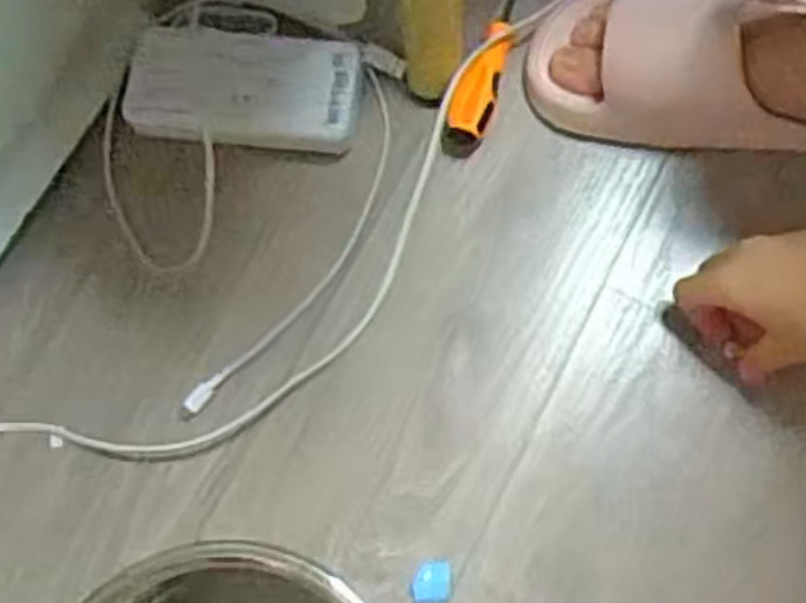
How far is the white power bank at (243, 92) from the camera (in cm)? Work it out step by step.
Edge pixels: (128, 77), (360, 101)
Physical size ≈ 14.6 cm
Apparent size = sqrt((360 - 128)^2 + (101 - 77)^2) = 233 px
Focal length ≈ 1020 px
Depth = focal length * physical size / apparent size = 1020 * 14.6 / 233 = 63.9 cm
